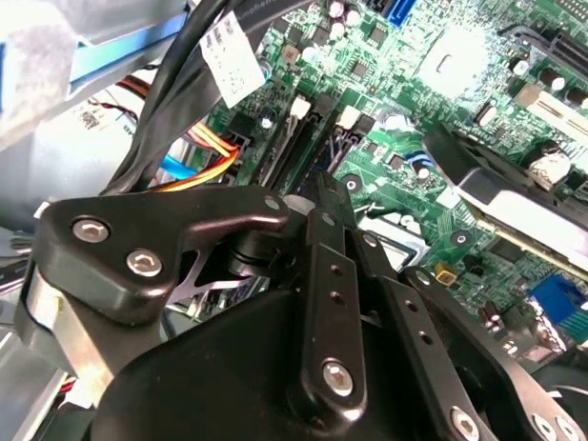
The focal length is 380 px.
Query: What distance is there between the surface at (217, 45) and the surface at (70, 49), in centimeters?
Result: Just about 4.1 cm.
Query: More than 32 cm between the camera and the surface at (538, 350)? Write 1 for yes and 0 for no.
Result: 0
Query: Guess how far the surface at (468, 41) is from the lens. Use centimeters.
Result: It's roughly 16.0 cm from the lens.
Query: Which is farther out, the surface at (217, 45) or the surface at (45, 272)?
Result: The surface at (217, 45) is the farther one.
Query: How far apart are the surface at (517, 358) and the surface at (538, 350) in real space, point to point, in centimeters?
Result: Approximately 4.2 cm.
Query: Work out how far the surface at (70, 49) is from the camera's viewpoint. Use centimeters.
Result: It's 6.9 cm away.
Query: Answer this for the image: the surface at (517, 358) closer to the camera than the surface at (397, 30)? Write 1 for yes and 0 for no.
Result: 0
